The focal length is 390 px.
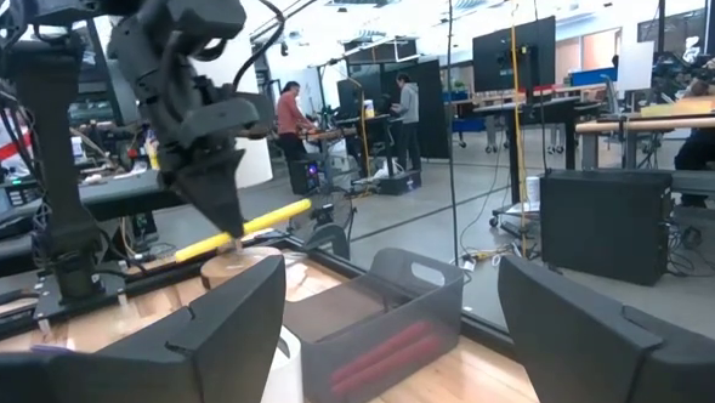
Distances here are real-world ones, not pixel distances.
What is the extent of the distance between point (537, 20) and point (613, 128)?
31.00 inches

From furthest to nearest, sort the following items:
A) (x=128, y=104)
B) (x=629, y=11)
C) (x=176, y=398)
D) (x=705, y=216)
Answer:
(x=629, y=11)
(x=705, y=216)
(x=128, y=104)
(x=176, y=398)

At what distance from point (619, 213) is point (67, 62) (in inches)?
91.87

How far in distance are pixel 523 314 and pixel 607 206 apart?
2.356 meters

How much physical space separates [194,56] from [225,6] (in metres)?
0.053

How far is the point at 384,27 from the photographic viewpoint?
5130 millimetres

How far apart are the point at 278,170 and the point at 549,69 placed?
351.9cm

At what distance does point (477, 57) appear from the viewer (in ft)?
9.278

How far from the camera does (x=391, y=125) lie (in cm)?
467.2

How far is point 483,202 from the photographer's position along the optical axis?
3.787 m

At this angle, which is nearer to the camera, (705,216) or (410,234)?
(705,216)

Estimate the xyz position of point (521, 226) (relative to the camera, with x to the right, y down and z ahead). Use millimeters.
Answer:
(1097, 167, 2626)

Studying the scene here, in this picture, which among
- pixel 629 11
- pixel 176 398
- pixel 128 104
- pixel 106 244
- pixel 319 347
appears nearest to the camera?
pixel 176 398

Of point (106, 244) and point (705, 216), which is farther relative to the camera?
point (705, 216)

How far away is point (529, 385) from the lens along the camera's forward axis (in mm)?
360

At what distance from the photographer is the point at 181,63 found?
33.7cm

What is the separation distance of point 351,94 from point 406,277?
4.753m

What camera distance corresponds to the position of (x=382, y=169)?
4858 mm

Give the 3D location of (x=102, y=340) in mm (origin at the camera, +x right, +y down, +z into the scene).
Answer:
(-353, 192, 541)

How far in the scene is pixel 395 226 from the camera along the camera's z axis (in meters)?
3.459

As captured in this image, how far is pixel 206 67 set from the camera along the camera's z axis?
585mm

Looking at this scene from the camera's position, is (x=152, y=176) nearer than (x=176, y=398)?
No

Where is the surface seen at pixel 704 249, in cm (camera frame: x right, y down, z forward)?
(210.1, 29.0, 234.4)
